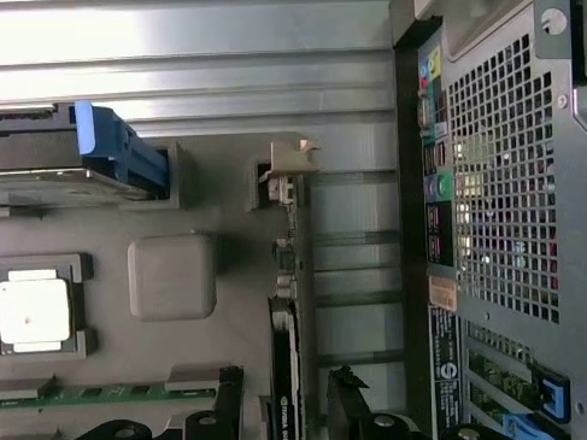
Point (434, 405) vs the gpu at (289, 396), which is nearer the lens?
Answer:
the gpu at (289, 396)
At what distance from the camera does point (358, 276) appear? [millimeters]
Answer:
around 315 millimeters
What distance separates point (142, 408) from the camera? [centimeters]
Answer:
around 29.1 centimeters
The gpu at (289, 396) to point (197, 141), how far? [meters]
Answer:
around 0.165 meters
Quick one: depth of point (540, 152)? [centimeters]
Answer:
around 18.7 centimeters
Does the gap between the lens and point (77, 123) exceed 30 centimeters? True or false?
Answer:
false
